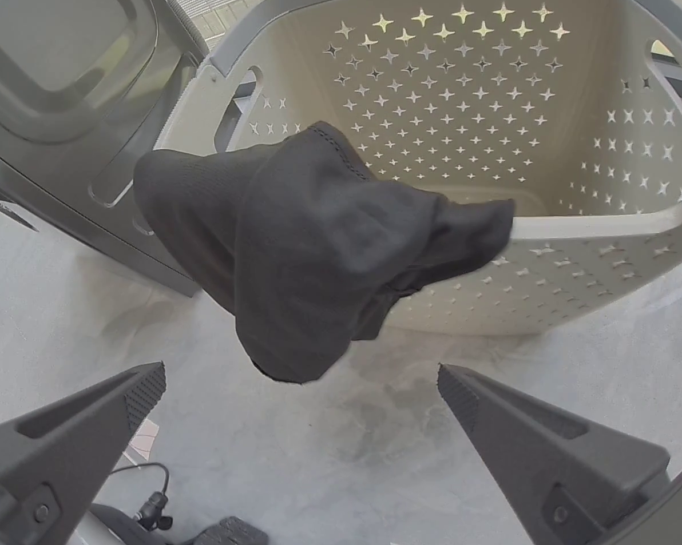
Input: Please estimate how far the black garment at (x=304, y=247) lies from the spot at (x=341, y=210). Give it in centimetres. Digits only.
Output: 2.0
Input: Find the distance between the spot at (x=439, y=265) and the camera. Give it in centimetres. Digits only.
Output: 13.0
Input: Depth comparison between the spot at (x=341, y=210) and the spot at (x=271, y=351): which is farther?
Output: spot at (x=271, y=351)
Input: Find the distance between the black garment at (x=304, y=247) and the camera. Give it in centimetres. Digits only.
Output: 11.3
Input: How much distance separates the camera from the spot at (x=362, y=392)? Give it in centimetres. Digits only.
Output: 41.3
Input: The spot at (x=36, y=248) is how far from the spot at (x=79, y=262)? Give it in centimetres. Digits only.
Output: 44.9
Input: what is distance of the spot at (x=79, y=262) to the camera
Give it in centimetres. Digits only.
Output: 68.2
